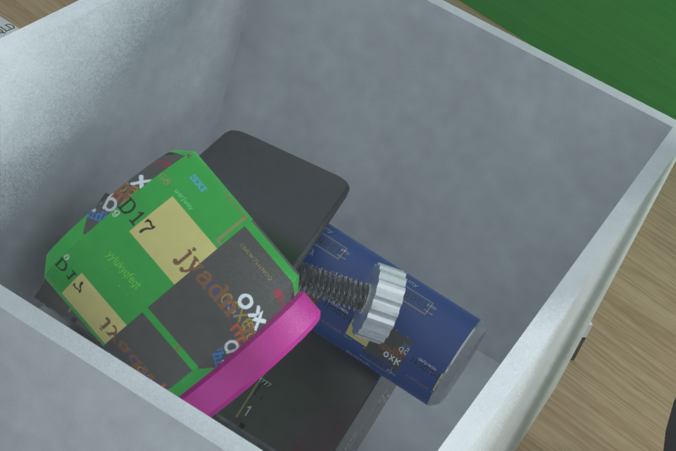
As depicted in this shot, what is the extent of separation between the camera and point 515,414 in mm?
658

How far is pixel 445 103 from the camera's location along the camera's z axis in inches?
32.76

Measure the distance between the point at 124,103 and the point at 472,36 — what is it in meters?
0.213

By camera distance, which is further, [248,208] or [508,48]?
[508,48]

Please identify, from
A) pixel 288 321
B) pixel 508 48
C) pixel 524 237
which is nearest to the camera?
pixel 288 321

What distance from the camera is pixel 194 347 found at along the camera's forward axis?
20.76 inches

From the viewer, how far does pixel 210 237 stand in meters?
0.534

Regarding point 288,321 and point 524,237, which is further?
point 524,237

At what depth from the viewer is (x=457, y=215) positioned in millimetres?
865

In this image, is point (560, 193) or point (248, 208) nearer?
point (248, 208)

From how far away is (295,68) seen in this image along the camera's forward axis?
875 mm

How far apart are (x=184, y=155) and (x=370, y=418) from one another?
0.873 feet

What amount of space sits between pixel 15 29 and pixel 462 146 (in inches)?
15.69

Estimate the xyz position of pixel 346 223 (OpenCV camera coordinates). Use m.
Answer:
(0.006, -0.001, 0.912)

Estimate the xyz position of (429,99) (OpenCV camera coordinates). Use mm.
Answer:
(58, -80, 836)

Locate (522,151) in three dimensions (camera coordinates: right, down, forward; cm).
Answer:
(11.5, -4.6, 82.1)

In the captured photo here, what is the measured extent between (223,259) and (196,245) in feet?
0.040

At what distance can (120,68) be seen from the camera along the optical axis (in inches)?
29.69

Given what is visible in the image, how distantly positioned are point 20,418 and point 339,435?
0.225 meters

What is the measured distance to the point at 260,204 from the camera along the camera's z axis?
670 mm

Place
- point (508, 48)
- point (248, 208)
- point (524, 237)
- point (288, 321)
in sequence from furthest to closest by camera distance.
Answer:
point (524, 237), point (508, 48), point (248, 208), point (288, 321)

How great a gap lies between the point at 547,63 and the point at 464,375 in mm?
222

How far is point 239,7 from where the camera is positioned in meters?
0.859
